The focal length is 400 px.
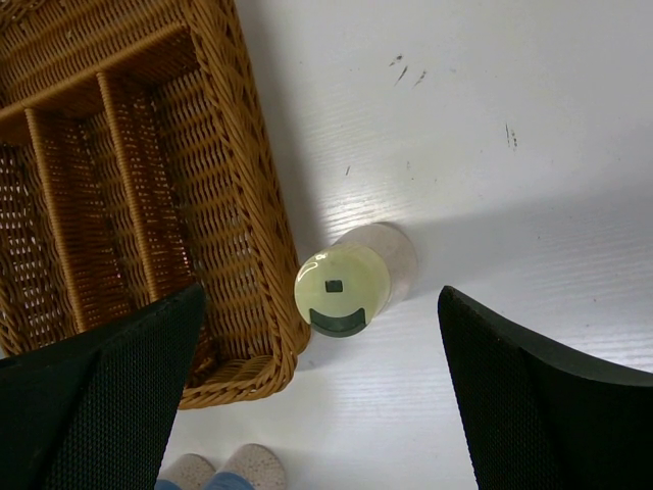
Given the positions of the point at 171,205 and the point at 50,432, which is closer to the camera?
the point at 50,432

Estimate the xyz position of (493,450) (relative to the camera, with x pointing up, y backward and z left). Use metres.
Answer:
(-0.050, -0.096, -0.038)

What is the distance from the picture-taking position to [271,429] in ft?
1.17

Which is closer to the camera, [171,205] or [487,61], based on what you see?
[487,61]

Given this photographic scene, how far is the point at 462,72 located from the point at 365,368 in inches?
9.14

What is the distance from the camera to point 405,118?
11.48 inches

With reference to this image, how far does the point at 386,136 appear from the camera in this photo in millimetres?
297

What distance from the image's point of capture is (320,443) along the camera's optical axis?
0.34m

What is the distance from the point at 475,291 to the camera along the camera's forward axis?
0.29 m

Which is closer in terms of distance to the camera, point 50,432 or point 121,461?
point 50,432

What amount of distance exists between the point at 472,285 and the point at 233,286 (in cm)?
19.3

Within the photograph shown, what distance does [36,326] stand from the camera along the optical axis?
1.257 feet

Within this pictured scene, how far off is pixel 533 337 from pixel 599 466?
0.04m

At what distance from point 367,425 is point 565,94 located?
28.4 centimetres

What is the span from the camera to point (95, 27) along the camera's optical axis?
36.0 cm

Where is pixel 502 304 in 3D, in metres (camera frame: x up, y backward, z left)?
(-0.045, -0.284, -0.119)

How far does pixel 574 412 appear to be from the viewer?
6.3 centimetres
